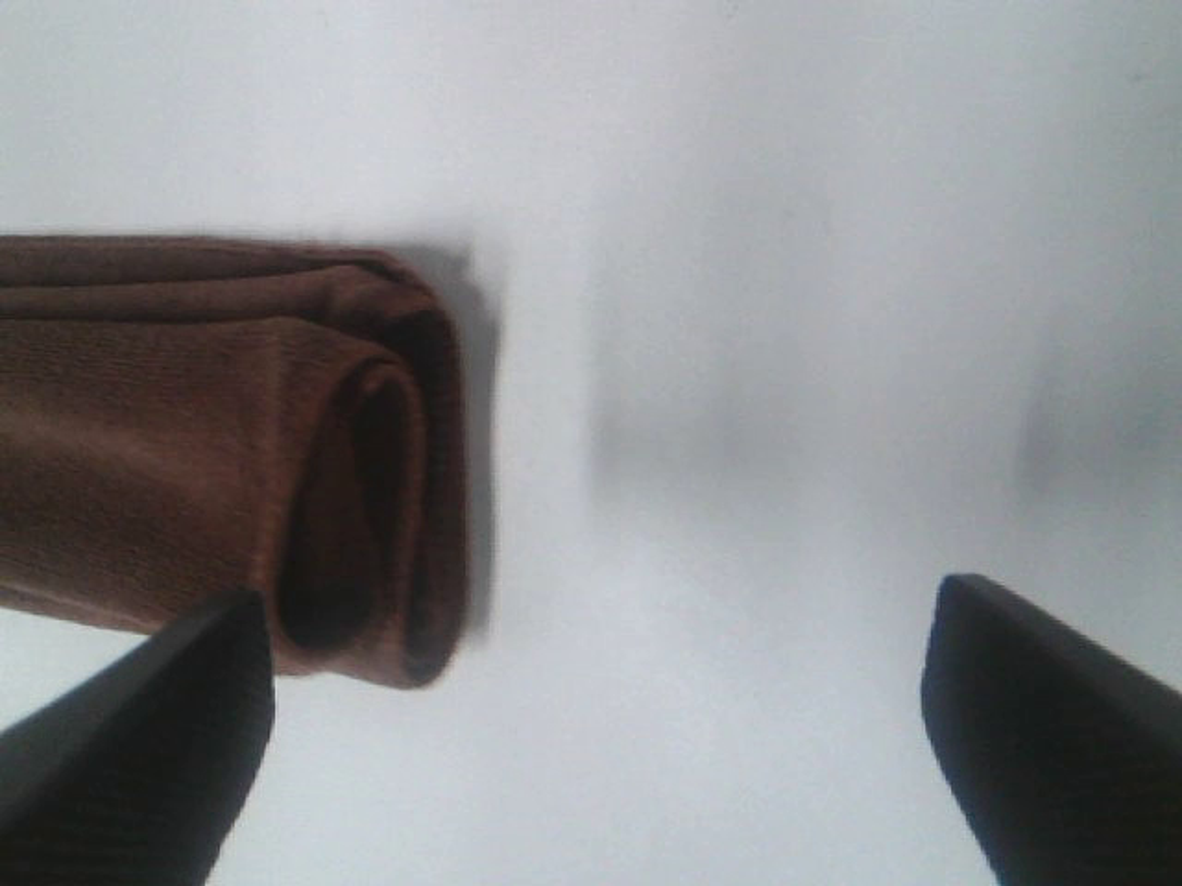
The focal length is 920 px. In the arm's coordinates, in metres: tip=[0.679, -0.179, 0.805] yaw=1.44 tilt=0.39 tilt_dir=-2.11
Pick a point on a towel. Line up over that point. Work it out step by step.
Towel: pixel (231, 414)
Going straight down, the gripper lands at: (714, 493)
Gap right in the picture ~ -0.096 m
Gap up in the picture ~ 0.015 m
Picture right, in the arm's axes = (cos(yaw), sin(yaw)) = (cos(1.44), sin(1.44)) = (0.130, 0.991)
Picture up, in the arm's axes = (-sin(yaw), cos(yaw)) = (-0.991, 0.130)
Move = gap right * picture right + gap up * picture up = -0.096 * (0.130, 0.991) + 0.015 * (-0.991, 0.130) = (-0.027, -0.093) m
New position = tip + move = (0.679, -0.179) + (-0.027, -0.093) = (0.652, -0.272) m
Length of the move = sqrt((-0.027)**2 + (-0.093)**2) = 0.097 m
Lined up before moving (within 0.02 m)? 0.097 >= 0.02, so no
